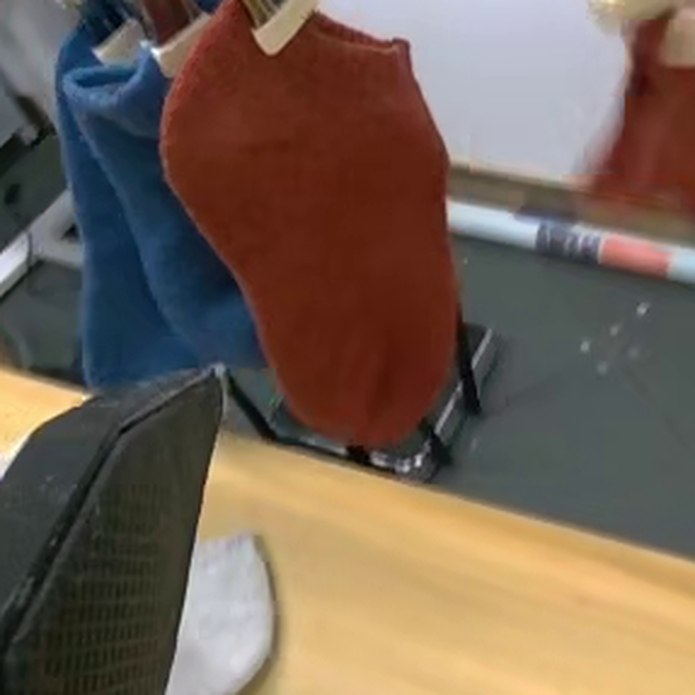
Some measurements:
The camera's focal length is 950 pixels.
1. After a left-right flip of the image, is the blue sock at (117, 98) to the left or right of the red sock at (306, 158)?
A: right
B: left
A
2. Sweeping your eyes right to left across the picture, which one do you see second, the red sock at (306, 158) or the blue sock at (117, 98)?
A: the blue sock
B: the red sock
A
